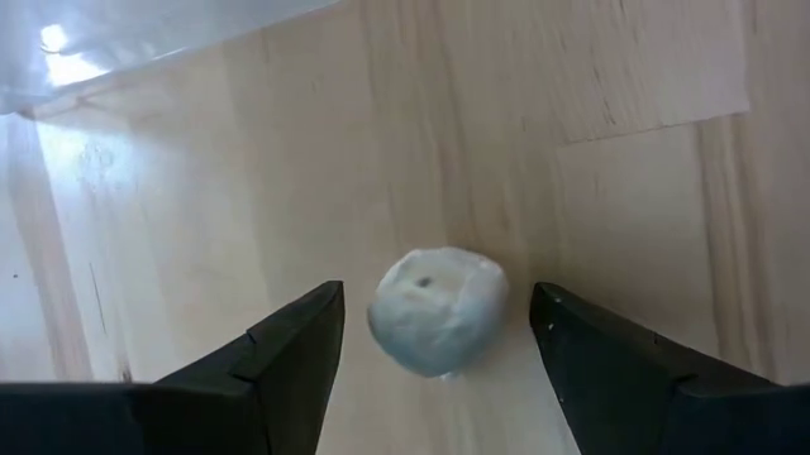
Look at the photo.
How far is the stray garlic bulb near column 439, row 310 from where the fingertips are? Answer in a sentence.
Right now, the stray garlic bulb near column 439, row 310 is 12 mm from the gripper tips.
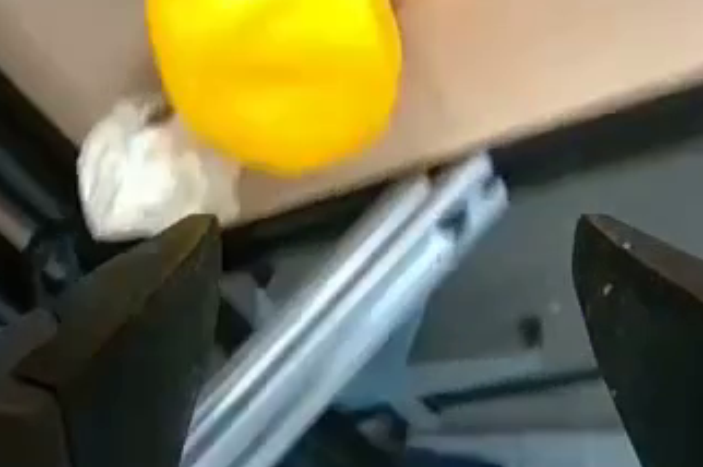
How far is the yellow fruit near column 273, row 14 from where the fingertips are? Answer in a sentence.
Right now, the yellow fruit near column 273, row 14 is 52 mm from the gripper tips.
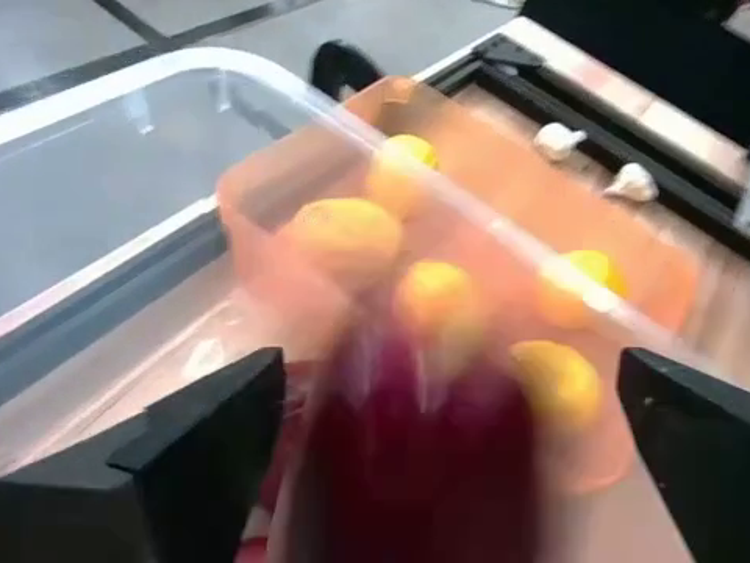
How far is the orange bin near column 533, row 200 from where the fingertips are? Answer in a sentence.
Right now, the orange bin near column 533, row 200 is 288 mm from the gripper tips.
